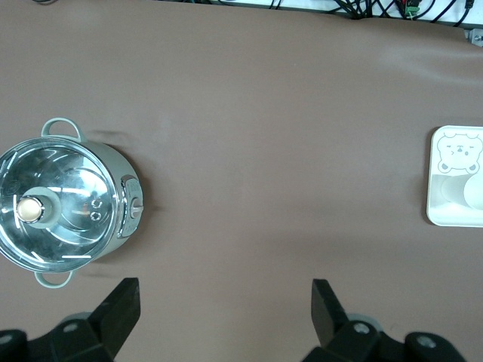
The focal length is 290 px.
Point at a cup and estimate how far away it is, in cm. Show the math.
Location: (463, 190)
Edges: (462, 175), (462, 204)
Apparent size = 204 - 175 = 29 px
True size: about 6.0 cm
Depth = focal length * true size / apparent size = 290 * 6.0 / 29 = 60.0 cm
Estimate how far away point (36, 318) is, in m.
0.653
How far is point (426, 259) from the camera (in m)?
0.653
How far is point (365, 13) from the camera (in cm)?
63.2
